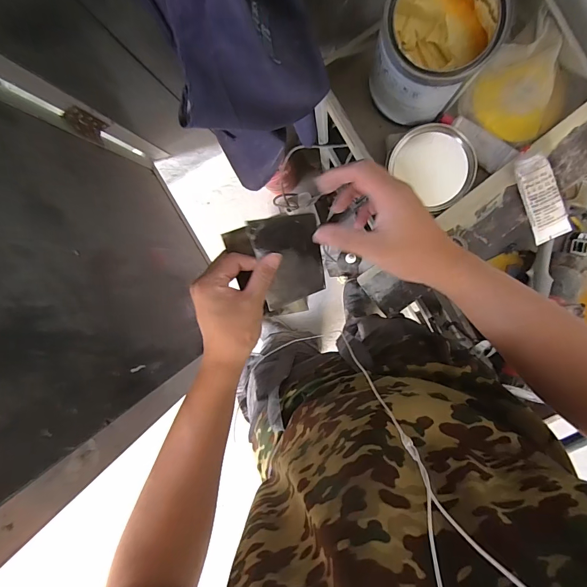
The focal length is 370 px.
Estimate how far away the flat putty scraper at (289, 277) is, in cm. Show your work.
Opposite edges: (225, 249), (320, 250)
True span ≈ 10.5 cm
Span in pixels = √((320 - 225)² + (250 - 249)²) = 95 px
Distance from the camera = focal length × true span / span in pixels = 370 × 10.5 / 95 = 40.9 cm
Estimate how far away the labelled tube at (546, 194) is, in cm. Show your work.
Opposite edges: (526, 155), (553, 239)
True span ≈ 13.5 cm
Span in pixels = √((553 - 526)² + (239 - 155)²) = 88 px
Distance from the camera = focal length × true span / span in pixels = 370 × 13.5 / 88 = 56.8 cm
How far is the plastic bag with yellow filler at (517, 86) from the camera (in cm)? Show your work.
Opposite edges: (560, 32), (478, 125)
True span ≈ 20.2 cm
Span in pixels = √((560 - 478)² + (125 - 32)²) = 124 px
Distance from the camera = focal length × true span / span in pixels = 370 × 20.2 / 124 = 60.3 cm
